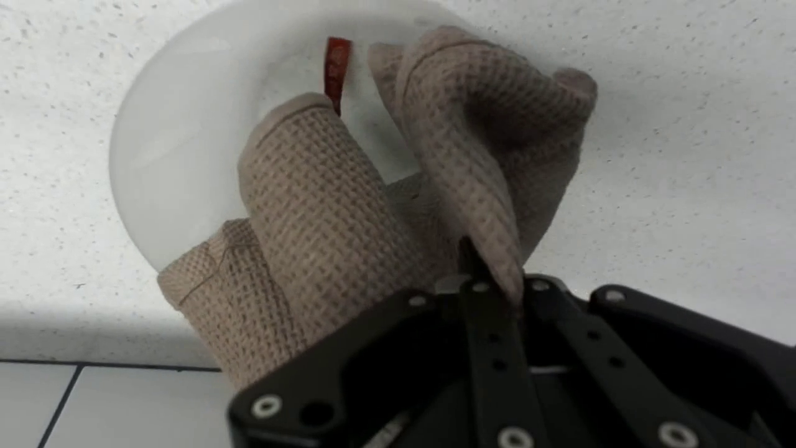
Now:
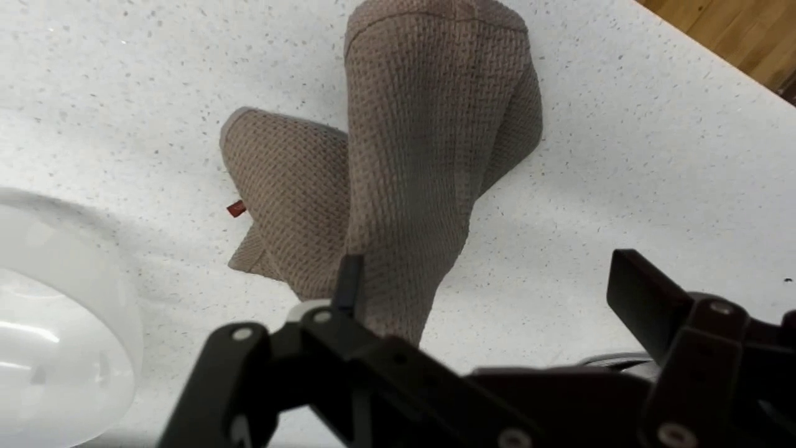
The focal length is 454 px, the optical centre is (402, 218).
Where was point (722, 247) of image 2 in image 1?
out of view
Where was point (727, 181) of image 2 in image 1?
out of view
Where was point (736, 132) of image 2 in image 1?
out of view
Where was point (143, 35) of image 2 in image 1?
out of view
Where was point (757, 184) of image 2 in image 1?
out of view
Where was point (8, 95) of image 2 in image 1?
out of view
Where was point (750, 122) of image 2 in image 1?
out of view
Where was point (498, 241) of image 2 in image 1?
out of view
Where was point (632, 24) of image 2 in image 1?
out of view
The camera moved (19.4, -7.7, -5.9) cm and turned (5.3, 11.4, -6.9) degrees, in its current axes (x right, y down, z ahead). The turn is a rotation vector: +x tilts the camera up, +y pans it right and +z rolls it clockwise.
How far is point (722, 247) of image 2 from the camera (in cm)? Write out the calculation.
In image 1: out of view, so can't triangulate
Depth by eye ≈ 45.6 cm
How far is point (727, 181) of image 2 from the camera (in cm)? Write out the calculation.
In image 1: out of view, so can't triangulate
Depth by eye ≈ 40.1 cm
